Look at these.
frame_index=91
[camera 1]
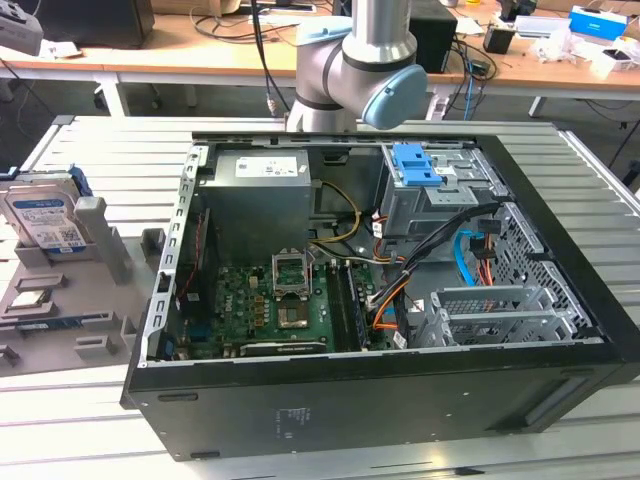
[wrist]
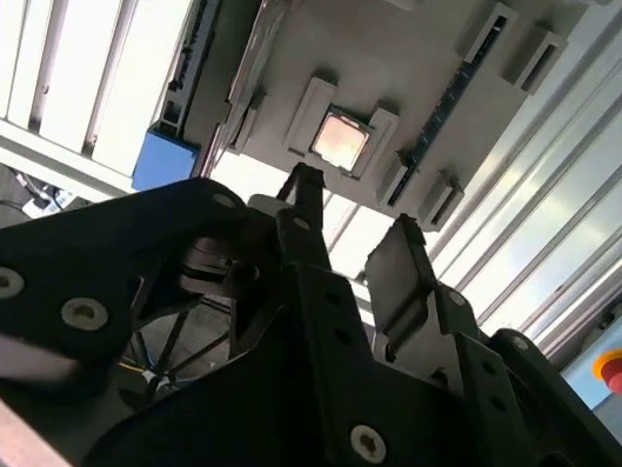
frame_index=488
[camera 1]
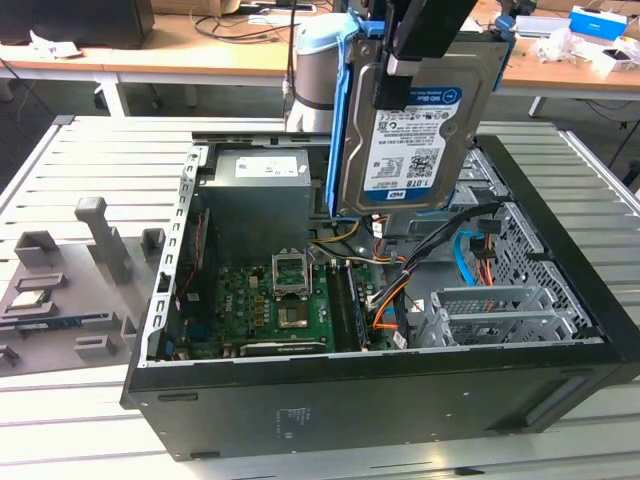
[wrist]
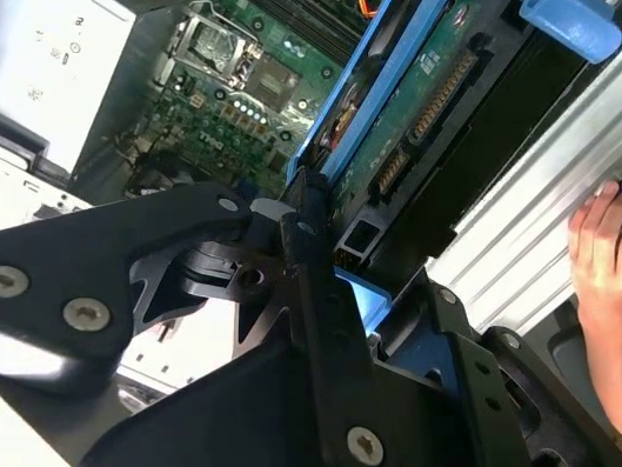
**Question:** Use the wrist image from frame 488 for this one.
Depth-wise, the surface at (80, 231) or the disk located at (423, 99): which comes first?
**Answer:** the surface at (80, 231)

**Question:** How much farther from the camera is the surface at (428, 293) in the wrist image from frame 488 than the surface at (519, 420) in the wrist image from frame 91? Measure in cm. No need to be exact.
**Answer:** 4 cm

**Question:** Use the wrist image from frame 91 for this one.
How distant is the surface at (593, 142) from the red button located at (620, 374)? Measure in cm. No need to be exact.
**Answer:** 19 cm

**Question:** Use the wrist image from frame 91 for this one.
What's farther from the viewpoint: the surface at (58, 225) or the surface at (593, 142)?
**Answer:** the surface at (593, 142)

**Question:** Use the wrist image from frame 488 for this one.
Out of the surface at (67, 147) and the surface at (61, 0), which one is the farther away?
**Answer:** the surface at (67, 147)

